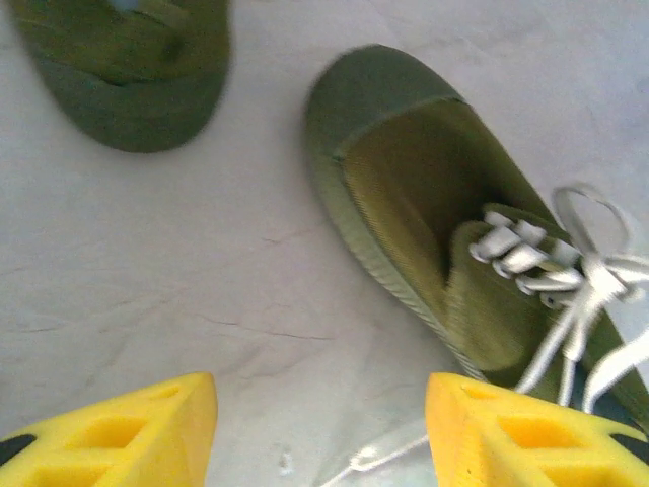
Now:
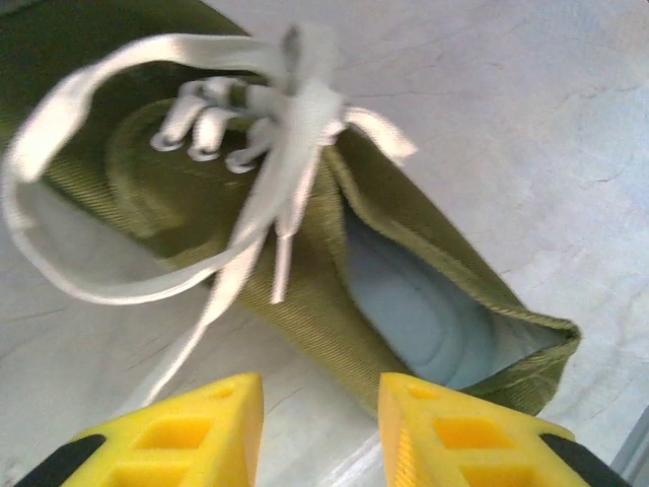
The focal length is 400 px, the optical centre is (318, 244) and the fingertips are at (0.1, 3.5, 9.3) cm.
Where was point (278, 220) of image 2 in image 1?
[565, 345]
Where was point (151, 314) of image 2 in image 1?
[385, 359]
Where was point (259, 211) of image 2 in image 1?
[561, 337]
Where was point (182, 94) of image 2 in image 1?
[498, 223]
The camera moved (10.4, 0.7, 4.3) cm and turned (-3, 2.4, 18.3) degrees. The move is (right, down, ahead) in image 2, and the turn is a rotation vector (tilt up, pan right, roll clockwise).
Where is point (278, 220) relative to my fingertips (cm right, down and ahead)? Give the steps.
Match in image 1: (565, 345)
Lens distortion: small
Without the rotation = (565, 345) rotated by (3, -2.4, -18.3) degrees = (556, 244)
Disparity in x = 556 - 278 = 278 px
Pixels from centre = 556 - 318 = 238 px
Depth = (focal length · move right - pixels from centre · move ahead) / disparity = (400 · 10.4 - 238 · 4.3) / 278 = (4160 - 1023.4) / 278 = 3136.6 / 278 = 11.3 cm
Right of the camera = (x - centre x) · depth / focal length = (278 - 318) · 11.3 / 400 = -1.1 cm
Down from the camera = (y - centre y) · depth / focal length = (220 - 244) · 11.3 / 400 = -0.7 cm
From the fingertips = (right, down, depth) - fingertips = (-1.1, -0.7, 11.3) - (0.1, 3.5, 9.3) = (-1.2, -4.2, 2.0) cm
Would the fingertips close on that exact spot? no
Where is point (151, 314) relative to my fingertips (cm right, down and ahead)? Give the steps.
Match in image 1: (385, 359)
Lens distortion: small
Without the rotation = (385, 359) rotated by (3, -2.4, -18.3) degrees = (396, 313)
Disparity in x = 396 - 151 = 245 px
Pixels from centre = 396 - 318 = 78 px
Depth = (focal length · move right - pixels from centre · move ahead) / disparity = (400 · 10.4 - 78 · 4.3) / 245 = (4160 - 335.4) / 245 = 3824.6 / 245 = 15.6 cm
Right of the camera = (x - centre x) · depth / focal length = (151 - 318) · 15.6 / 400 = -6.5 cm
Down from the camera = (y - centre y) · depth / focal length = (314 - 244) · 15.6 / 400 = 2.7 cm
From the fingertips = (right, down, depth) - fingertips = (-6.5, 2.7, 15.6) - (0.1, 3.5, 9.3) = (-6.6, -0.8, 6.3) cm
Would the fingertips close on that exact spot? no
